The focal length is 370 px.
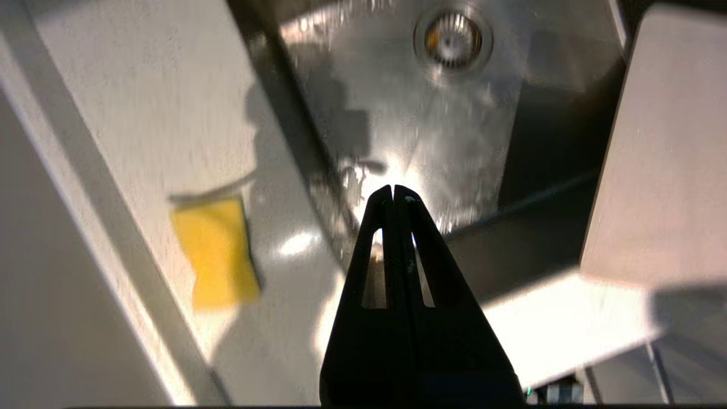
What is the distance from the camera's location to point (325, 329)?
1.159ft

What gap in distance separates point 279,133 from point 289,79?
21.6 centimetres

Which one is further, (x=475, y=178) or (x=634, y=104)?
(x=475, y=178)

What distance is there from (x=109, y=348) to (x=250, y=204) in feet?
0.50

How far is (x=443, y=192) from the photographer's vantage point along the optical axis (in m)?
0.55

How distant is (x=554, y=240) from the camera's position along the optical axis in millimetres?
422

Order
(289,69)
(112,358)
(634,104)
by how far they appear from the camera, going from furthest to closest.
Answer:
(289,69)
(634,104)
(112,358)

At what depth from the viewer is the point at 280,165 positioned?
1.092 ft

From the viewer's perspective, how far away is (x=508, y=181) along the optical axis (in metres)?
0.55

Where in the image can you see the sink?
(295,136)

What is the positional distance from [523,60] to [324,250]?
1.367 ft

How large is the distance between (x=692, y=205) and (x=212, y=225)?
456mm

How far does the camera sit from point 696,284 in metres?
0.37

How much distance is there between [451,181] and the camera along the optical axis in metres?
0.55

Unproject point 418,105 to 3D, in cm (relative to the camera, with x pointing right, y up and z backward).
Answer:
(7.5, 14.7, -52.8)

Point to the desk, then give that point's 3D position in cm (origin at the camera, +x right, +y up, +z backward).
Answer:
[142, 102], at (-19.5, 9.3, -31.9)

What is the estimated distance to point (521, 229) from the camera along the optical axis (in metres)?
0.49

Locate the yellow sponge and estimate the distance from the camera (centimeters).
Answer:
[218,250], 33.2 centimeters

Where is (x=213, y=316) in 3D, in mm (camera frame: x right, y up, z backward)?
(-143, -101, -344)
